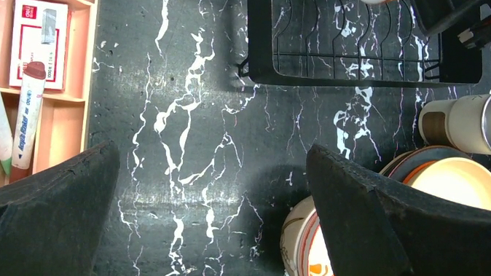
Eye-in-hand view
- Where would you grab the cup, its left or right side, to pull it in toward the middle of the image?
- Left
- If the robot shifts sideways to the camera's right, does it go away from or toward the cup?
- Toward
